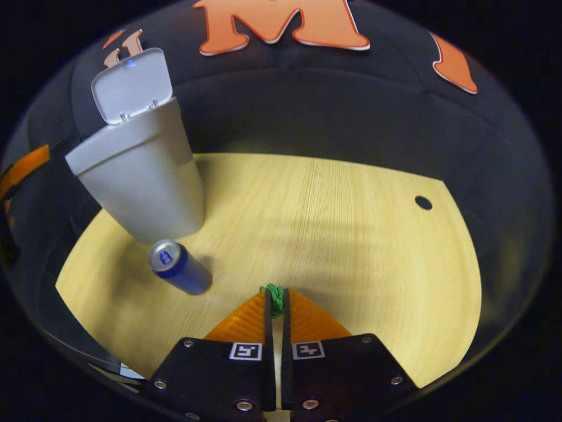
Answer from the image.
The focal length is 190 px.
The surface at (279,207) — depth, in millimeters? Around 279 mm.
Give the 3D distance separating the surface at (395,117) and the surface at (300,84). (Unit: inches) Approximately 9.2 in.
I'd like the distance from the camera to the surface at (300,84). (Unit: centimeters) 32.3 cm, roughly.
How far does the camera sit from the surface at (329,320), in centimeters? Depth: 9.0 cm.
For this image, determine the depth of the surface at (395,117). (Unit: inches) Approximately 12.9 in.
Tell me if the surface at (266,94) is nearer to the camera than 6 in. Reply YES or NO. NO
